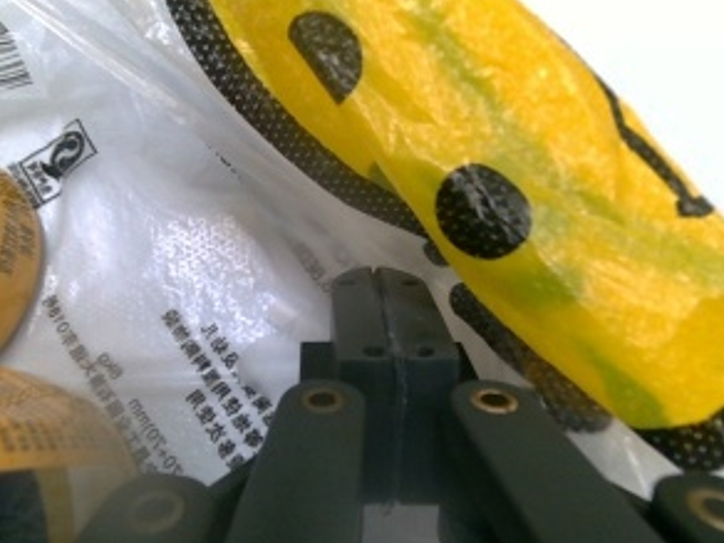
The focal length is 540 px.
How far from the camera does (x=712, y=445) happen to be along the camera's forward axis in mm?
75

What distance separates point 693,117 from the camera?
0.140 meters

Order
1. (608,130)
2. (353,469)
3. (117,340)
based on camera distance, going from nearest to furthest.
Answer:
1. (353,469)
2. (608,130)
3. (117,340)

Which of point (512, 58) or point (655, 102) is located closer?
point (512, 58)

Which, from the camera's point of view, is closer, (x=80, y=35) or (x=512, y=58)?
(x=512, y=58)

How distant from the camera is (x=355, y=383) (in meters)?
0.079

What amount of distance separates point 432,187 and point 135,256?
0.077 m

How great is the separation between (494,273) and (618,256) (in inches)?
0.80

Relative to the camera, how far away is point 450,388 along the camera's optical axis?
0.262ft

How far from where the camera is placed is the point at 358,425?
0.218 ft

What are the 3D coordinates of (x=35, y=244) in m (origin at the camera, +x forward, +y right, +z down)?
(0.122, -0.077, -0.006)

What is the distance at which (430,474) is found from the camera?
0.080 metres

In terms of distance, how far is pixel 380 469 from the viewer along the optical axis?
0.262ft

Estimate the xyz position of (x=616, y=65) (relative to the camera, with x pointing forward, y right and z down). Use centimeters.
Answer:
(14.6, 6.6, -5.4)

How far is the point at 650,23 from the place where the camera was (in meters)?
0.149

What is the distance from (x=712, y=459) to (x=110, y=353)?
11.7cm

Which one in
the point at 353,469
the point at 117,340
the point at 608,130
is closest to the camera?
the point at 353,469

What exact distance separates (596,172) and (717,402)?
39mm

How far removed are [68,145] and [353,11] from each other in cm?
9.4

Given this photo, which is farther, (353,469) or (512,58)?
(512,58)

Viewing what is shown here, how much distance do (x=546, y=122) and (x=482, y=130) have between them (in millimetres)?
10

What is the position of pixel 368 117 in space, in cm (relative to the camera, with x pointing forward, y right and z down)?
(9.7, 0.1, -2.7)

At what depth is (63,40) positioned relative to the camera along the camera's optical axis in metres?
0.138
